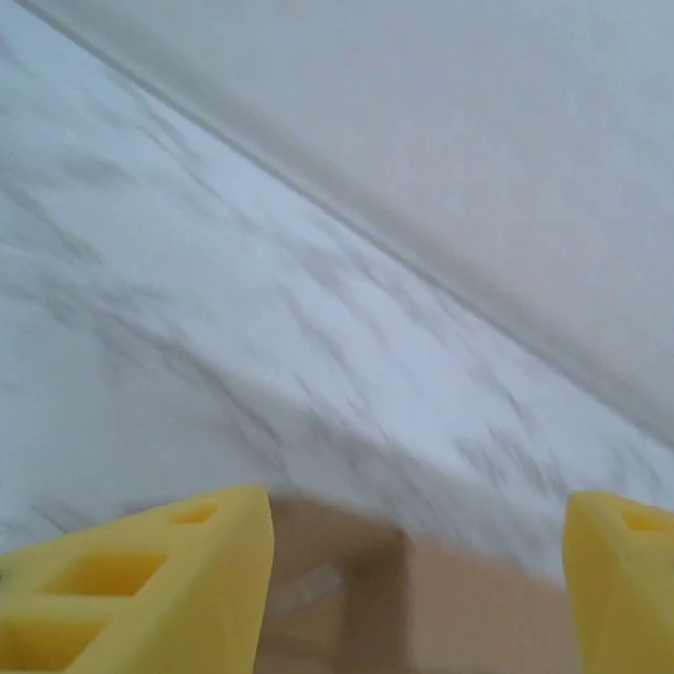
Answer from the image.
Lining my fingers up with the box at (377, 612) takes a sideways move of 1.6 cm to the left.
Moving straight along its axis, the tool tip reaches the level of the box at (377, 612) after 7.5 cm.
In the wrist camera image, the vertical offset of the box at (377, 612) from the gripper's pointing line is 13.1 cm down.
